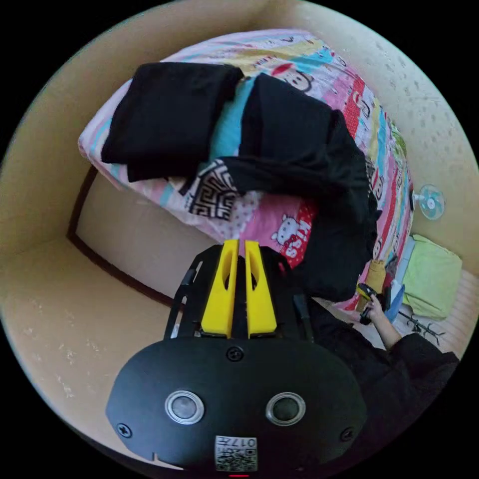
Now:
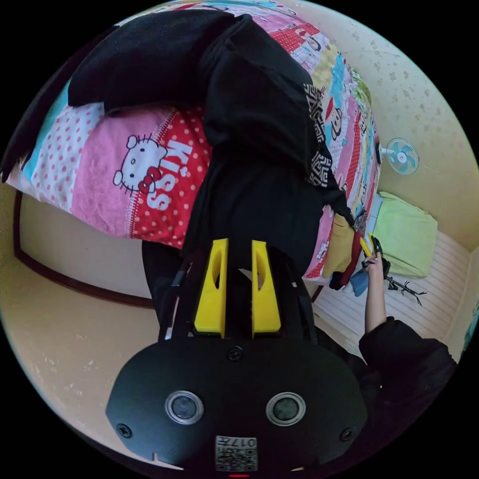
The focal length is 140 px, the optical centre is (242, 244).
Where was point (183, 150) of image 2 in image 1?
[306, 228]
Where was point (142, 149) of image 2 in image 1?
[288, 224]
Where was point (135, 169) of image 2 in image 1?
[284, 234]
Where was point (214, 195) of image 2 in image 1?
[315, 253]
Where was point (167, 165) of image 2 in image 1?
[299, 235]
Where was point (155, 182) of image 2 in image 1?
[292, 243]
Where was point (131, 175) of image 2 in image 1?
[282, 237]
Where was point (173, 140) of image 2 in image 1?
[302, 221]
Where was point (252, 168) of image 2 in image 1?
[333, 240]
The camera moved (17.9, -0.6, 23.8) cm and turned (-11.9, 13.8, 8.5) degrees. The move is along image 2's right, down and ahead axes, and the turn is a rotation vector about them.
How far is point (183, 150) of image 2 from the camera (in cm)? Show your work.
Match in image 1: (306, 228)
Lens distortion: too large to triangulate
Depth by eye ≈ 18.7 cm
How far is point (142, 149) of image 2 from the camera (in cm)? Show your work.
Match in image 1: (288, 224)
Lens distortion: too large to triangulate
Depth by eye ≈ 15.4 cm
